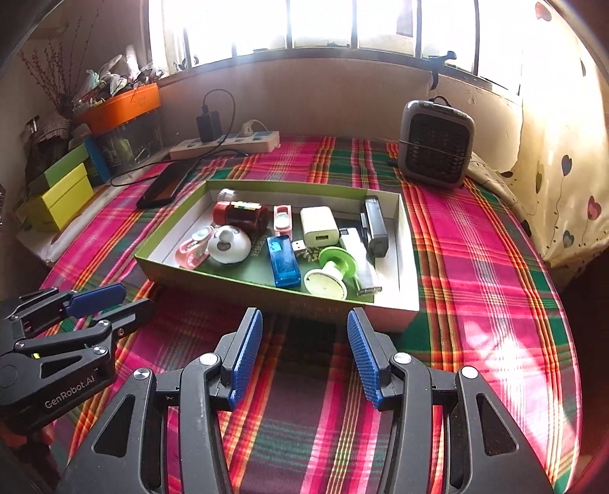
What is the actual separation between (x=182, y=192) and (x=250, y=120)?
242mm

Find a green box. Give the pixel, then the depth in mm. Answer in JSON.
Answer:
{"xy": [267, 298], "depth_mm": 163}

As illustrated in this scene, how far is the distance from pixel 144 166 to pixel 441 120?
2.113 feet

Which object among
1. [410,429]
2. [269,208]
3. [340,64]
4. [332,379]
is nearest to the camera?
[410,429]

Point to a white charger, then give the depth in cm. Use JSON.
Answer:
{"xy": [319, 225], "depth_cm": 22.1}

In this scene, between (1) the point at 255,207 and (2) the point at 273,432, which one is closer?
(2) the point at 273,432

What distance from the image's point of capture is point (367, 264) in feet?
0.653

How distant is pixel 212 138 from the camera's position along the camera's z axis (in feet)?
1.445

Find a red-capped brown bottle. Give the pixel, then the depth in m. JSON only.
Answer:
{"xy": [240, 217], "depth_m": 0.228}

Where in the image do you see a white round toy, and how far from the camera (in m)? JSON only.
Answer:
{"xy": [228, 245], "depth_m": 0.208}

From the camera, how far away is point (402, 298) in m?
0.180

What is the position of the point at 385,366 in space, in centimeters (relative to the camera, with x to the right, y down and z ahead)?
(2.9, 3.9, 7.2)

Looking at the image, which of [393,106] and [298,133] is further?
[298,133]

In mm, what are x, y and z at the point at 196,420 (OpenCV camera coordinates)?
(-30, 46, 48)

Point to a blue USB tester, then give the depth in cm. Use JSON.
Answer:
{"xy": [282, 260], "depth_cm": 19.7}

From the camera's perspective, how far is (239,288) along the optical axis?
0.532 ft

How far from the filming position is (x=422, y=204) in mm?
284

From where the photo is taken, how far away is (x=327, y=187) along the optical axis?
0.250 m

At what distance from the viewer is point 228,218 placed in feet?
0.759

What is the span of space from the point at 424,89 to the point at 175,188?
52.4 cm

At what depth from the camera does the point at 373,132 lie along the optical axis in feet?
1.507

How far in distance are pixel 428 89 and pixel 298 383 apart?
555mm
